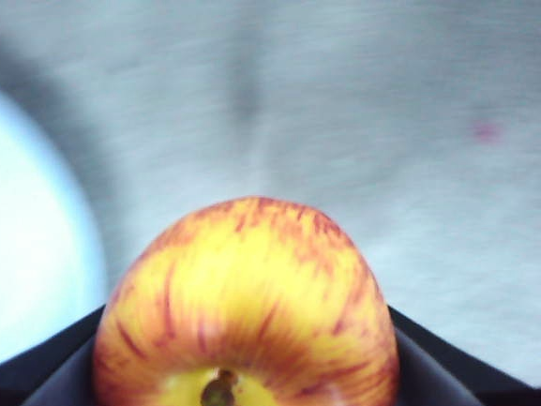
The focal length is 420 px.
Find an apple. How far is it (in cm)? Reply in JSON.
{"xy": [250, 311], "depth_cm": 7.9}
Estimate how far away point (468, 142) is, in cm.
18.5
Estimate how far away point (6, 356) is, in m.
0.225
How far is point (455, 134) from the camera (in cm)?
18.4
